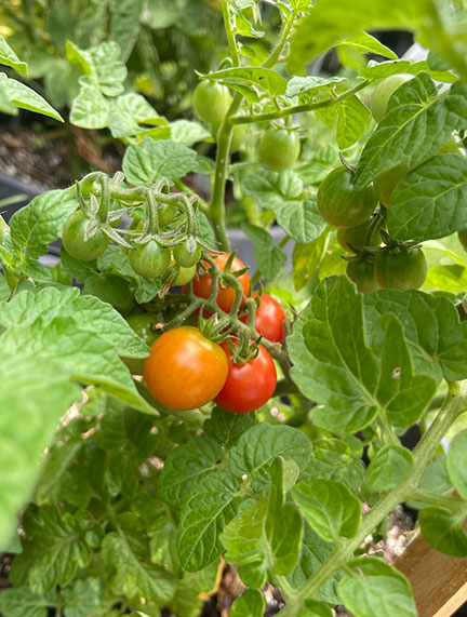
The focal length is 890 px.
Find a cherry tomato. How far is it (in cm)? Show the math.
Pixel: (185, 369)
Edges: (147, 386), (224, 351)
Apparent size = sqrt((224 - 147)**2 + (386 - 351)**2) = 85 px
Actual size ~ 3.1 cm
Depth = focal length * actual size / apparent size = 890 * 3.1 / 85 = 32.5 cm
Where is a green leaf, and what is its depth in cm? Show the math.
Pixel: (354, 363)
Edges: (308, 305), (403, 426)
Apparent size = sqrt((403 - 308)**2 + (426 - 305)**2) = 154 px
Actual size ~ 4.7 cm
Depth = focal length * actual size / apparent size = 890 * 4.7 / 154 = 27.2 cm
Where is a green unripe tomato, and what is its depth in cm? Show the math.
Pixel: (345, 199)
Edges: (322, 180), (369, 217)
Apparent size = sqrt((369 - 322)**2 + (217 - 180)**2) = 60 px
Actual size ~ 2.1 cm
Depth = focal length * actual size / apparent size = 890 * 2.1 / 60 = 31.1 cm
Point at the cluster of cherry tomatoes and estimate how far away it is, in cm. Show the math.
Pixel: (212, 361)
Edges: (165, 405), (271, 297)
Apparent size = sqrt((271 - 165)**2 + (405 - 297)**2) = 151 px
Actual size ~ 5.6 cm
Depth = focal length * actual size / apparent size = 890 * 5.6 / 151 = 33.0 cm
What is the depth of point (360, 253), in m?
0.33
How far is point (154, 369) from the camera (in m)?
0.33
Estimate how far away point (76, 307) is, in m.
0.28
